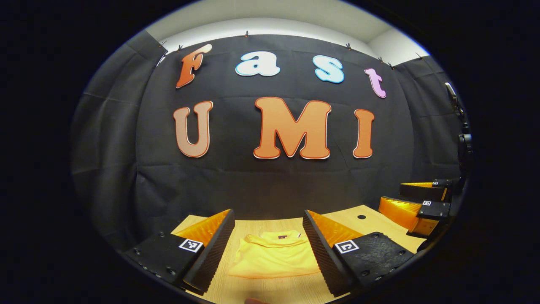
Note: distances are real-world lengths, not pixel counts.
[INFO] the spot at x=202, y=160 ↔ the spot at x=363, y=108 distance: 93.6 cm
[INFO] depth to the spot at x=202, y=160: 60.3 cm
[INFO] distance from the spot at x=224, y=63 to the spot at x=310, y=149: 71.5 cm
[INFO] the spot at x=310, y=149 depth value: 61.2 cm
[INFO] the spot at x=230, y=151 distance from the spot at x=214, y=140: 9.8 cm
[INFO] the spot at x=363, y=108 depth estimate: 60.1 cm
